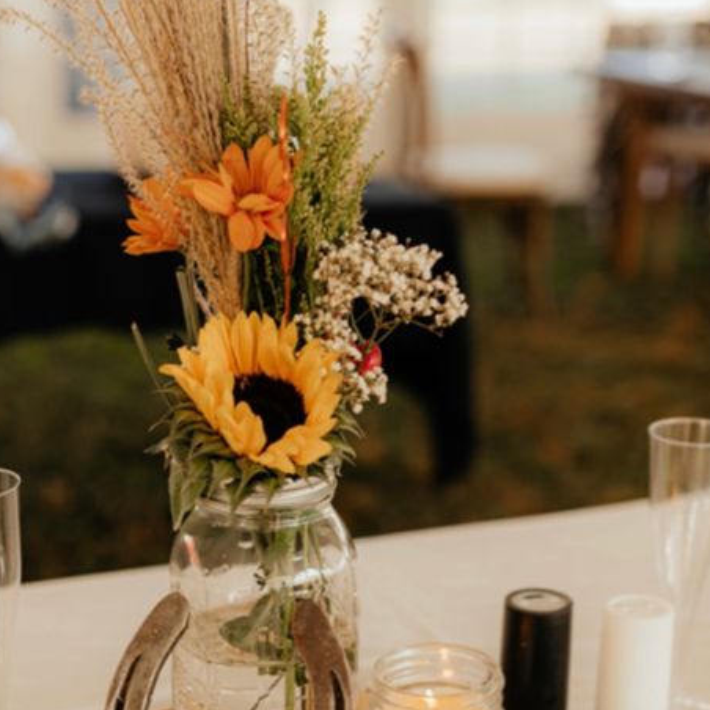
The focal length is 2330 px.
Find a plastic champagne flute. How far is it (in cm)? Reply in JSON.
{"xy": [690, 519], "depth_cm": 133.6}
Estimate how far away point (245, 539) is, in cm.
118.3
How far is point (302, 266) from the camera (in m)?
1.15
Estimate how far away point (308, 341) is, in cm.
113.6
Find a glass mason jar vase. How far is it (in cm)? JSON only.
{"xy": [256, 632], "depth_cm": 119.5}
